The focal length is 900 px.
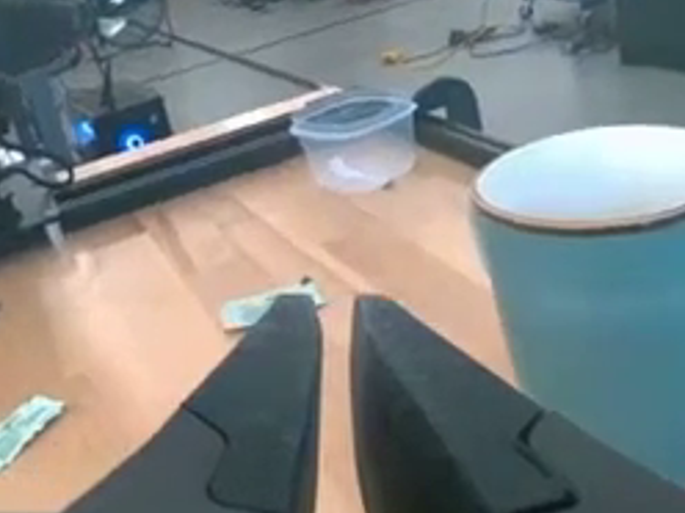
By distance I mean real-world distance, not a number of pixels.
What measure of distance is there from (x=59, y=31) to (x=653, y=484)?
0.543 m

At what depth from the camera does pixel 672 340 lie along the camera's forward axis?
0.322 m

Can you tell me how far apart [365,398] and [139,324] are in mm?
486

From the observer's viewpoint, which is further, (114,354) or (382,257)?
(382,257)

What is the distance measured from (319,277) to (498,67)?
136.60 inches

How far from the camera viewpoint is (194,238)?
679 mm

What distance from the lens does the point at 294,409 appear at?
0.077 metres

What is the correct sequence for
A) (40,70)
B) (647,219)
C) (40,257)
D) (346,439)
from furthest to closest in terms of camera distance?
(40,257), (40,70), (346,439), (647,219)

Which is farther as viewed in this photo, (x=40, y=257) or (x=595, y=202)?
(x=40, y=257)

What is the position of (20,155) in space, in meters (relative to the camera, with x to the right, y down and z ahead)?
(-0.286, -0.089, 0.768)

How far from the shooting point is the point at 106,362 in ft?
1.735

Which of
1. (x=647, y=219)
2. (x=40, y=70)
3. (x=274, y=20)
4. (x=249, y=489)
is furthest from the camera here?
(x=274, y=20)

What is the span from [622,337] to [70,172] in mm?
571

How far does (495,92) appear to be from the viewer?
11.712ft

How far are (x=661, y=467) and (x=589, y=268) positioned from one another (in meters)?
0.094

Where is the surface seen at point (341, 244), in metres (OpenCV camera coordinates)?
(-0.003, -0.009, 0.620)

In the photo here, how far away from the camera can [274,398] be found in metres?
0.078

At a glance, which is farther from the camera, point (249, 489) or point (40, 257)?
point (40, 257)

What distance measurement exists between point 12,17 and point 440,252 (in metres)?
0.310

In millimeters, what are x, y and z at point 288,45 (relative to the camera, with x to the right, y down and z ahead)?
(-276, -1054, 4416)

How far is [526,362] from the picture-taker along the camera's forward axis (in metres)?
0.356

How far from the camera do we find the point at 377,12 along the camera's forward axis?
184.66 inches

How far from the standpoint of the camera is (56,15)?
1.785 feet
